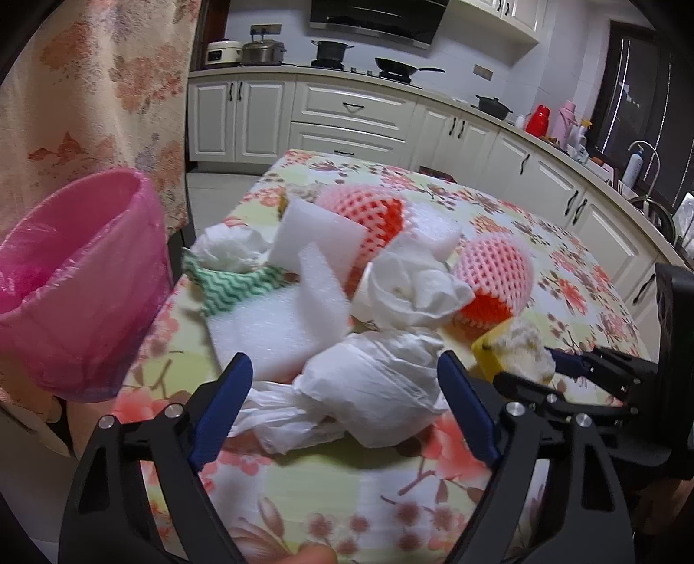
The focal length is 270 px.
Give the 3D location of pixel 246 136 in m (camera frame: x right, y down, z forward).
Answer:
(-0.653, -0.993, 1.488)

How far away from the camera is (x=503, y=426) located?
0.211ft

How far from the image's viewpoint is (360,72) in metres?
1.27

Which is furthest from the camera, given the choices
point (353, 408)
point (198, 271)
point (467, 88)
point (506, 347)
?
point (467, 88)

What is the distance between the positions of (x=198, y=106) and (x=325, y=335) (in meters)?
1.94

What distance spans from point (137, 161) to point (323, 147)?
1395 millimetres

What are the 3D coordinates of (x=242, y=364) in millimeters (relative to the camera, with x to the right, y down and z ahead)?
(-43, 32, 102)

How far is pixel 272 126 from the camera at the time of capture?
1.45 m

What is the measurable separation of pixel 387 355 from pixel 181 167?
25.12 inches

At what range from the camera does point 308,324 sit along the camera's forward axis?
166 millimetres

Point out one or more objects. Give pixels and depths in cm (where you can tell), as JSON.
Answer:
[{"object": "knotted white plastic bag", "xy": [373, 391], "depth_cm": 12.6}, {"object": "floral curtain", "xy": [100, 78]}, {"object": "pink bag", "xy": [83, 282]}, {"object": "green-and-white zigzag cloth", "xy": [230, 282], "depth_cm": 18.0}]

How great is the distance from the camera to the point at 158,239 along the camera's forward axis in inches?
8.25

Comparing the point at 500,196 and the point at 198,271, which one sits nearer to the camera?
the point at 198,271

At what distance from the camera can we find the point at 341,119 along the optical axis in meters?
1.42

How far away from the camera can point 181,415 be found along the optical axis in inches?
2.54

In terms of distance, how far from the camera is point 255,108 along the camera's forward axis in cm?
135.4

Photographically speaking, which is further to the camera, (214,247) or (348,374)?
(214,247)

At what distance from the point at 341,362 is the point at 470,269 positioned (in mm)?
150
